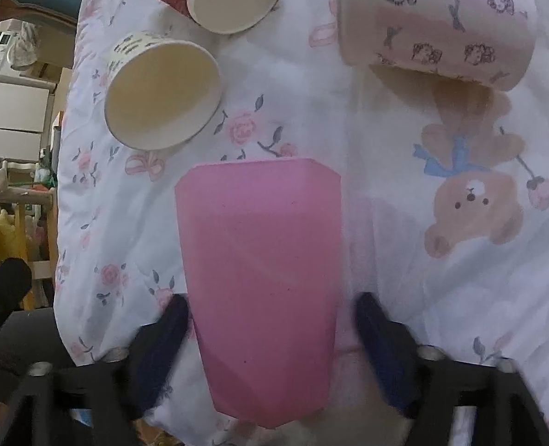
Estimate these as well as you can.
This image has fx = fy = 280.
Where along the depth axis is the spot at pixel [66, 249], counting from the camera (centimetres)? 23.7
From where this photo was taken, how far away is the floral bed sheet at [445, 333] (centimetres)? 9.2
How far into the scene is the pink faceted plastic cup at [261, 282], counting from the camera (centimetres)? 8.8
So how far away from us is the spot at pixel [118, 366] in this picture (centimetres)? 6.7
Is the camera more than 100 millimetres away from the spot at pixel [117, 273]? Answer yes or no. Yes.
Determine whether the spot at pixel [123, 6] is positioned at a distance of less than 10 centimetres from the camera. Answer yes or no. No.
